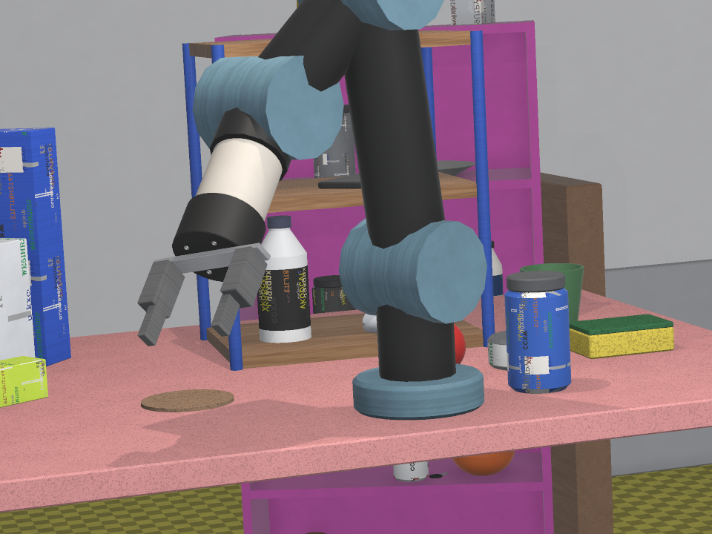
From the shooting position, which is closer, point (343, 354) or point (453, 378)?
point (453, 378)

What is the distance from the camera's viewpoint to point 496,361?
224.3 cm

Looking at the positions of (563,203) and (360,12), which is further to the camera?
(563,203)

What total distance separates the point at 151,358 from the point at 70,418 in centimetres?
34.5

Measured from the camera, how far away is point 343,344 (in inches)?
93.29

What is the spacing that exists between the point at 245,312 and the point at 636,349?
72.10 inches

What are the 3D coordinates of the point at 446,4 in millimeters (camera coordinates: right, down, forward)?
(265, -765, 5713)

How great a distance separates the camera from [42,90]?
584.3 cm

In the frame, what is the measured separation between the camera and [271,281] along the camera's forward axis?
2.395 metres

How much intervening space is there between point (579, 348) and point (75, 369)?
0.610 metres

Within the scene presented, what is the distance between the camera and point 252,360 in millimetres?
2332

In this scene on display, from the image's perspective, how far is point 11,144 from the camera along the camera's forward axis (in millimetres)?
2386

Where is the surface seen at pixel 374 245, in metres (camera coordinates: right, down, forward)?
(0.020, -0.023, 2.019)

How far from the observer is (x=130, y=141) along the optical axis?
5.843m

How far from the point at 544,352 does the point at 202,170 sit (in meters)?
3.826

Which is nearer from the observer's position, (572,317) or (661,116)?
(572,317)

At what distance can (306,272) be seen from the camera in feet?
7.922
